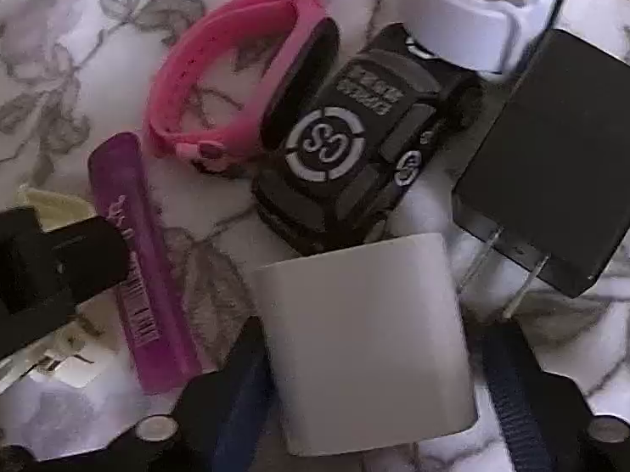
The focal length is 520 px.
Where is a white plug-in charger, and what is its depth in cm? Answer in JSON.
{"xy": [363, 331], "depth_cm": 9.9}
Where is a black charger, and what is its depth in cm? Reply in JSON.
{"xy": [576, 151], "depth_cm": 10.6}
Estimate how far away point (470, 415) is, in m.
0.10
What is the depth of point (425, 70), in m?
0.13
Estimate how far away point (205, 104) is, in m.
0.16
